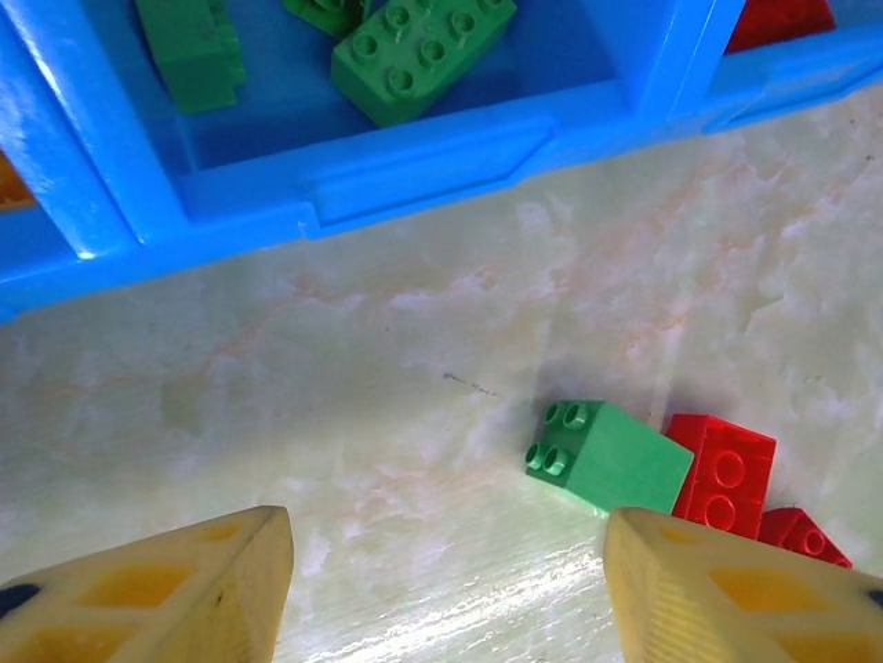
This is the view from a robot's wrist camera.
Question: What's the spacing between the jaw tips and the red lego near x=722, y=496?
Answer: Close to 14.1cm.

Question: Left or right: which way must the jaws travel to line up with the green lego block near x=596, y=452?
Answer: Right.

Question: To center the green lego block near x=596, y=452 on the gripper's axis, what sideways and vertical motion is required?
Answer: The gripper should go 4.7cm right and 4.5cm down.

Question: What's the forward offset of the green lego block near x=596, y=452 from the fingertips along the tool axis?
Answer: 6.4cm forward.

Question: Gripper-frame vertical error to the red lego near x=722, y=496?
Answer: Move 7.2cm down.

